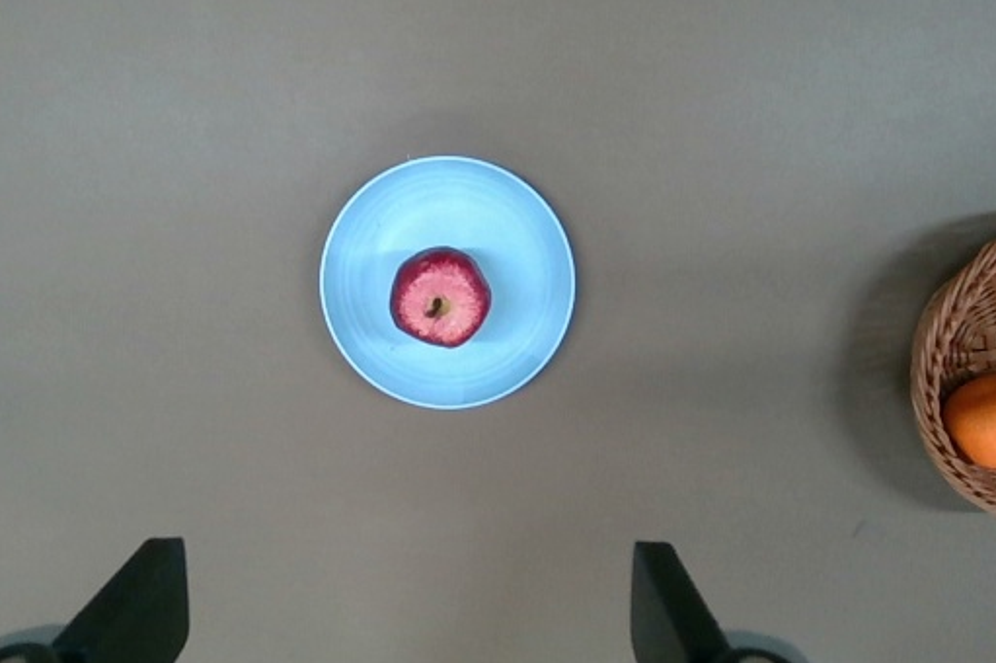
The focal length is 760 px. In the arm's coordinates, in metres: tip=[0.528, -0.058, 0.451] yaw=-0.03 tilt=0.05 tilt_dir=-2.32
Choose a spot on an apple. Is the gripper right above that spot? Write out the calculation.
Apple: at (441, 299)
Spot straight below the gripper: (458, 323)
Offset right in the image: about -0.012 m
Offset up in the image: about 0.018 m
Image right, in the arm's axes = (cos(yaw), sin(yaw)) = (cos(-0.03), sin(-0.03)) = (1.000, -0.030)
Image up, in the arm's axes = (-sin(yaw), cos(yaw)) = (0.030, 1.000)
Move = offset right * image right + offset up * image up = -0.012 * (1.000, -0.030) + 0.018 * (0.030, 1.000) = (-0.011, 0.018) m
New position = tip + move = (0.528, -0.058) + (-0.011, 0.018) = (0.517, -0.040) m
Distance to move = sqrt((-0.011)^2 + 0.018^2) = 0.021 m
Lined up (within 0.02 m)? 0.021 >= 0.02, so no
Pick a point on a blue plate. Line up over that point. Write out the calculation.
Blue plate: at (536, 244)
Spot straight below the gripper: (458, 323)
Offset right in the image: about 0.060 m
Offset up in the image: about 0.052 m
Image right, in the arm's axes = (cos(yaw), sin(yaw)) = (cos(-0.03), sin(-0.03)) = (1.000, -0.030)
Image up, in the arm's axes = (-sin(yaw), cos(yaw)) = (0.030, 1.000)
Move = offset right * image right + offset up * image up = 0.060 * (1.000, -0.030) + 0.052 * (0.030, 1.000) = (0.062, 0.050) m
New position = tip + move = (0.528, -0.058) + (0.062, 0.050) = (0.590, -0.008) m
Distance to move = sqrt(0.062^2 + 0.050^2) = 0.080 m
Lined up before the move (within 0.02 m)? 0.080 >= 0.02, so no
